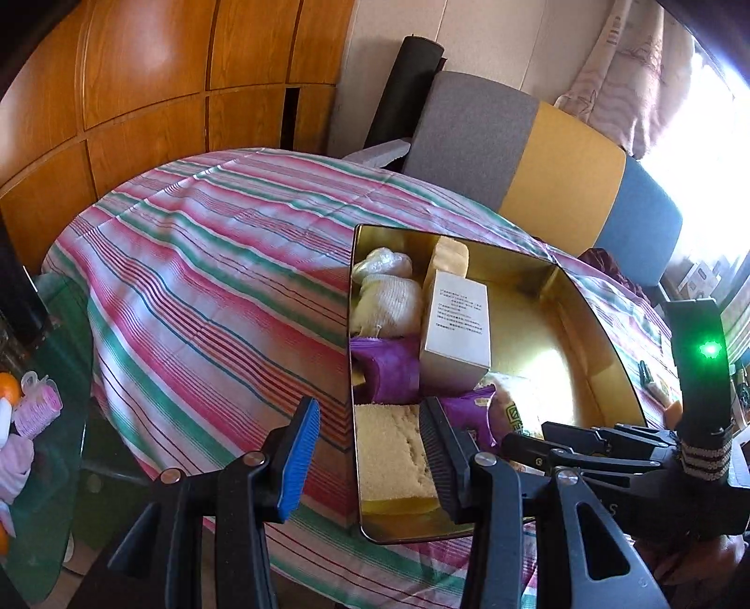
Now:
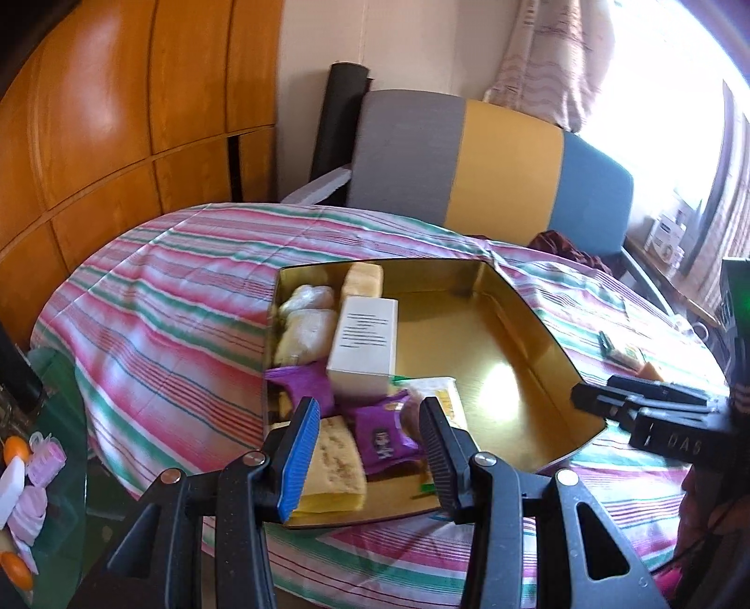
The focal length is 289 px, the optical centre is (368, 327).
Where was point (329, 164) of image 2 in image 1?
[388, 134]
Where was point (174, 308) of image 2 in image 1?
[218, 248]
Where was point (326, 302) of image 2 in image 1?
[405, 271]
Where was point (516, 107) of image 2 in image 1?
[585, 119]
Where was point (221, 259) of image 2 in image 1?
[277, 204]
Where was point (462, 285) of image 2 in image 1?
[532, 284]
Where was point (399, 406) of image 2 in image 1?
[488, 402]
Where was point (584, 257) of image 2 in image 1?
[628, 283]
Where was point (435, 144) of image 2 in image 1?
[501, 137]
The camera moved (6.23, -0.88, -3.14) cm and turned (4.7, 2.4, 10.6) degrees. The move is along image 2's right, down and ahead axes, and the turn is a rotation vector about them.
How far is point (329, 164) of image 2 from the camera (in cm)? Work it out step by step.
Same point in image 1: (388, 134)
Lens distortion: too large to triangulate
Depth: about 102.0 cm
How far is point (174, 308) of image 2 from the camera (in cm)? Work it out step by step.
Same point in image 1: (218, 248)
Lens distortion: too large to triangulate
Depth: about 33.2 cm
